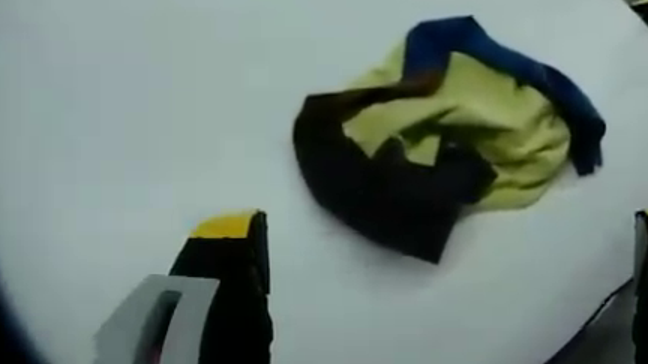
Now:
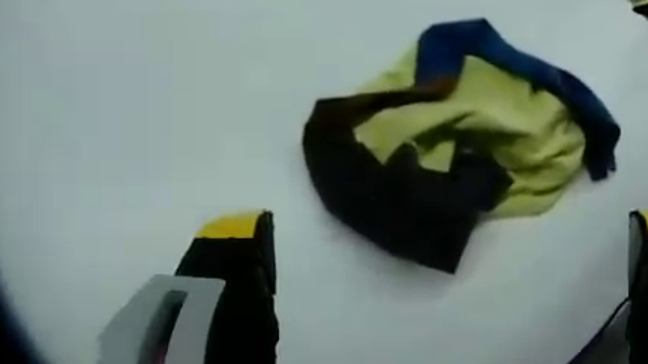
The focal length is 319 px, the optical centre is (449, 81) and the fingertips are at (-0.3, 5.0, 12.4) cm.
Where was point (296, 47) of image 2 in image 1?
[288, 45]
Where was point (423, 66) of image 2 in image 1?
[411, 62]
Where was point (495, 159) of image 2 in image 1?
[479, 153]
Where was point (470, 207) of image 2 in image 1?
[454, 200]
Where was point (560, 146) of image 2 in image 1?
[544, 140]
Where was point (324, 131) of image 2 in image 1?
[314, 127]
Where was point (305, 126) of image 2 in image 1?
[295, 122]
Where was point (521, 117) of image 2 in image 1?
[505, 112]
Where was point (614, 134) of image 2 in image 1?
[599, 129]
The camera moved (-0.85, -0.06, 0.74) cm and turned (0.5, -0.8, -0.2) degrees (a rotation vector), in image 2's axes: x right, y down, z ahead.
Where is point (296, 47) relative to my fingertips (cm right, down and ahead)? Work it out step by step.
In image 1: (288, 45)
Lens distortion: too large to triangulate
Estimated depth ~ 30.9 cm
Right of the camera ~ -16.3 cm
Down from the camera ~ -3.6 cm
Offset = (right, down, depth) - fingertips = (-16.3, -3.6, 30.9) - (-0.3, 5.0, 12.4) = (-16.0, -8.6, 18.5) cm
Between the fingers? no
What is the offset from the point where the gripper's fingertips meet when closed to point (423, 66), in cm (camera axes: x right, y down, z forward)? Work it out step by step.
In image 1: (411, 62)
Lens distortion: small
Corrected for the turn = (411, 62) rotated by (-0.5, 0.8, 0.2) degrees = (416, 65)
Shift in x = 416 - 423 = -7 px, too small to triangulate
Estimated depth ~ 31.7 cm
Right of the camera = (x - centre x) * depth / focal length = (423 - 449) * 31.7 / 319 = -2.6 cm
Down from the camera = (y - centre y) * depth / focal length = (66 - 81) * 31.7 / 319 = -1.5 cm
Offset = (right, down, depth) - fingertips = (-2.6, -1.5, 31.7) - (-0.3, 5.0, 12.4) = (-2.3, -6.5, 19.3) cm
Between the fingers? no
